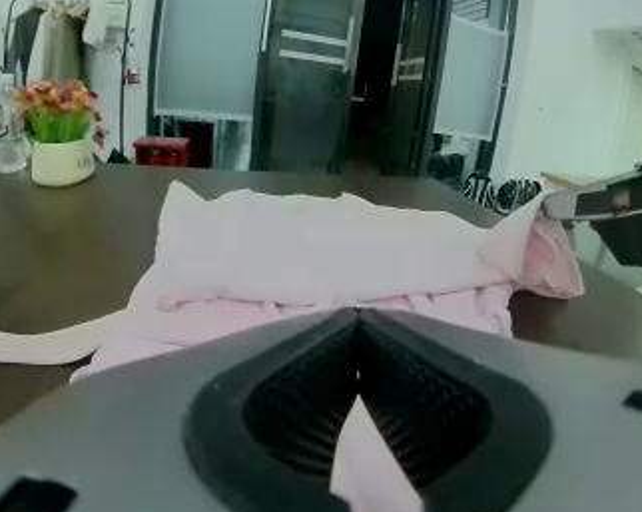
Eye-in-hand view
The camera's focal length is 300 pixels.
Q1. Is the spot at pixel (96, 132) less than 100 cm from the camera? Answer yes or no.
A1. Yes

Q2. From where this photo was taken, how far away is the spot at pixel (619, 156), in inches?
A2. 120.8 in

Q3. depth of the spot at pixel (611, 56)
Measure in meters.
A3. 2.220 m

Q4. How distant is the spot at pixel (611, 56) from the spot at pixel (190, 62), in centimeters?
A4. 491.5 cm

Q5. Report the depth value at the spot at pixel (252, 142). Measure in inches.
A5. 94.6 in

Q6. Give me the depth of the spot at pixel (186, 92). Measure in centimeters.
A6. 218.7 cm

